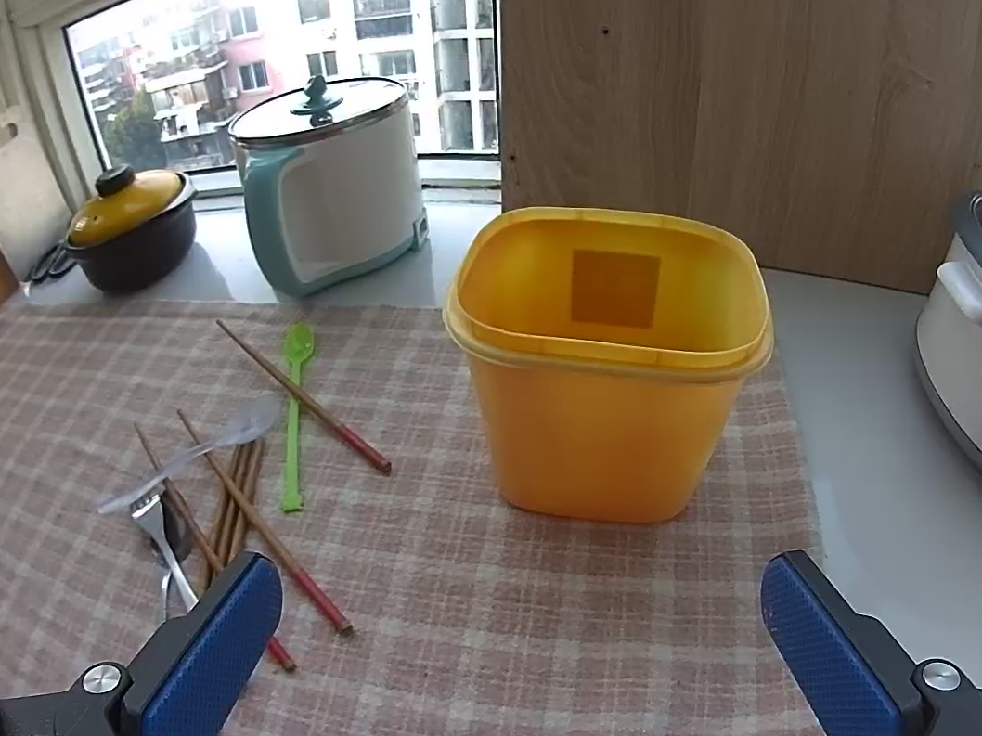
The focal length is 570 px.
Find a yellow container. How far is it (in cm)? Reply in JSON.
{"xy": [603, 390], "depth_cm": 22.9}
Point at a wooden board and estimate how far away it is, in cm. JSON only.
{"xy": [794, 51], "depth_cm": 38.3}
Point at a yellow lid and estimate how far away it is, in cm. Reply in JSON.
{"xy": [128, 198], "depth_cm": 47.2}
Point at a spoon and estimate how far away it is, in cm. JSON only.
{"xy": [299, 344], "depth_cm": 42.7}
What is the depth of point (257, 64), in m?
0.558
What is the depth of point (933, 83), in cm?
36.2
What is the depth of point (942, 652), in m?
0.242
